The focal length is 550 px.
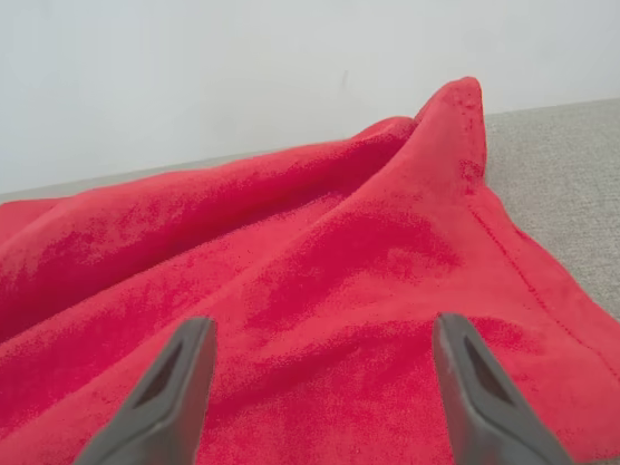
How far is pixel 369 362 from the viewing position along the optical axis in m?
0.174

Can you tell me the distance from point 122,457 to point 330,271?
12.8 centimetres

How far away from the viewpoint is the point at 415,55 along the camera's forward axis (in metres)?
0.528

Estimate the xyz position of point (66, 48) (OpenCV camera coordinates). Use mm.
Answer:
(-242, -182, 593)

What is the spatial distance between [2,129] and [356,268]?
58.6 centimetres

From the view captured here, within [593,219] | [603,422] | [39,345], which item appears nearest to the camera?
[603,422]

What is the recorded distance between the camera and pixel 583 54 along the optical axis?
1.630ft

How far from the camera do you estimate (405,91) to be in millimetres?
545

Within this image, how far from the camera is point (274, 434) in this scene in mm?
166

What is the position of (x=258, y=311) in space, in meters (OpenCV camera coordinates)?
(-0.017, 0.027, 0.185)

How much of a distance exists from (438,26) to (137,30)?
0.286 metres

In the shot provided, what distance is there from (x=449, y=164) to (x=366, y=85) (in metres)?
0.316

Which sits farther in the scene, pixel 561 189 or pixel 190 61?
pixel 190 61

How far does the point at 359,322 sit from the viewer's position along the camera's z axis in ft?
0.587

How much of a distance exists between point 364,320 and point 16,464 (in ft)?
0.382

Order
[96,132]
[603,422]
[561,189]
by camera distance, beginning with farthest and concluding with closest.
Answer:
[96,132], [561,189], [603,422]

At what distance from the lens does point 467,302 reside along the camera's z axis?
186mm

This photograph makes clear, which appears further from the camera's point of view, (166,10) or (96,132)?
(96,132)

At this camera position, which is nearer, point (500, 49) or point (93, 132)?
point (500, 49)

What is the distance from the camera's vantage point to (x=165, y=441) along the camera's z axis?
0.273ft

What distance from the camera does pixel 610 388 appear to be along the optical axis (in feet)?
0.487

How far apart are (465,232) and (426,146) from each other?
43 mm

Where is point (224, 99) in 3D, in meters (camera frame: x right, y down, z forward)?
(-0.084, -0.132, 0.584)
